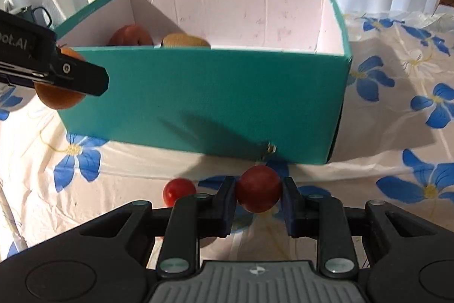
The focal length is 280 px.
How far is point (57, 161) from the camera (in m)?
0.235
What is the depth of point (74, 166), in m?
0.233
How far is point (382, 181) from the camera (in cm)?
22.3
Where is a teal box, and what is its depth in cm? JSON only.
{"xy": [269, 85], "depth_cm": 18.7}
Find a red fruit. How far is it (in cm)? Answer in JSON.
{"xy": [259, 188], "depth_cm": 12.6}
